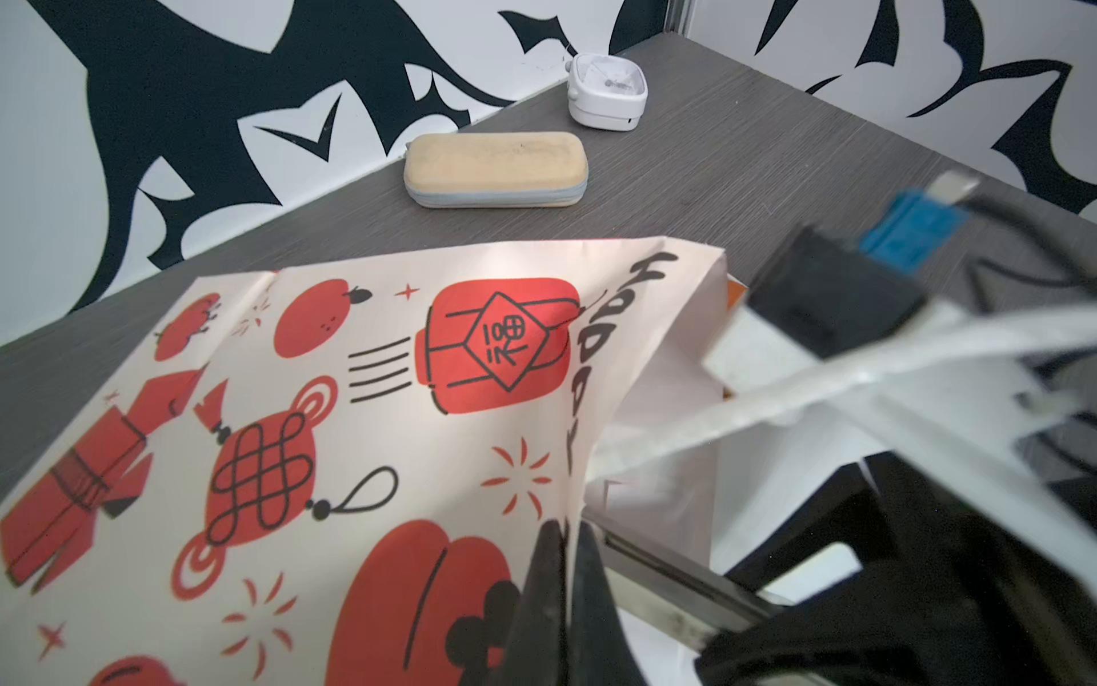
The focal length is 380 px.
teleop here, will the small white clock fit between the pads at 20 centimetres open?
Yes
